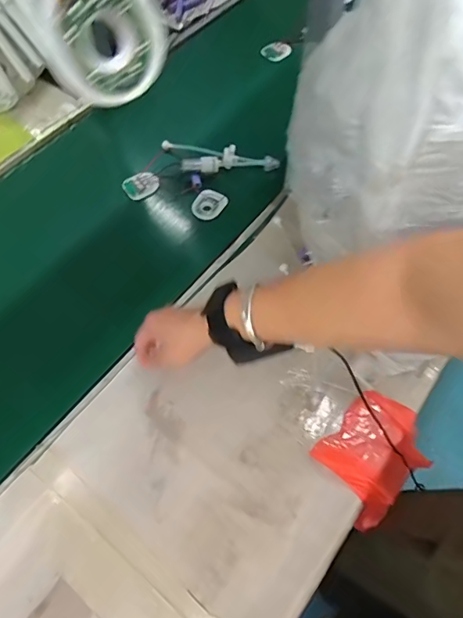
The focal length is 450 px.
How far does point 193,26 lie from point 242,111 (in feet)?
0.634

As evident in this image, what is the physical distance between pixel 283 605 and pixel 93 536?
221 mm

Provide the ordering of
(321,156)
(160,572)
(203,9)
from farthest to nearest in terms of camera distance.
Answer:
1. (203,9)
2. (160,572)
3. (321,156)

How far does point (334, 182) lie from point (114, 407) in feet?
1.225

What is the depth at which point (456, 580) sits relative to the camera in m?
0.443

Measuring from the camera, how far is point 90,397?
0.581 metres

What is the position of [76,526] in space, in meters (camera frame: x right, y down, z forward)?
(-0.177, 0.247, 0.508)

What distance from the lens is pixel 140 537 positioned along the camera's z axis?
19.91 inches

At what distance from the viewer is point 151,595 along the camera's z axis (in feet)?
1.560

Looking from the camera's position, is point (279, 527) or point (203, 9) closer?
point (279, 527)

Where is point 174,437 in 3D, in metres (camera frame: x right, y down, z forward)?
(-0.071, 0.161, 0.557)

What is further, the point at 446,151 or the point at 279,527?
the point at 279,527

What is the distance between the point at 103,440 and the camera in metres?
0.550

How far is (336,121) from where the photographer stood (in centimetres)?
37.7

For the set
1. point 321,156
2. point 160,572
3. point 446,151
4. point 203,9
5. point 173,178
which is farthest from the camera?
point 203,9

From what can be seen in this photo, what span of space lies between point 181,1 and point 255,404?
89.5 cm

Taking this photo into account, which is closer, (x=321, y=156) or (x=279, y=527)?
(x=321, y=156)

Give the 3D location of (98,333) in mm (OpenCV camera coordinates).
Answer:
(-231, 43, 775)

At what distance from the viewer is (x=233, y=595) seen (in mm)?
473

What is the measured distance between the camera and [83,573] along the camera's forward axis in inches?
19.28

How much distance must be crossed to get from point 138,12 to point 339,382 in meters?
0.473

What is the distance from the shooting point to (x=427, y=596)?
21.34 inches

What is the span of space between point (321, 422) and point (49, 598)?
359mm
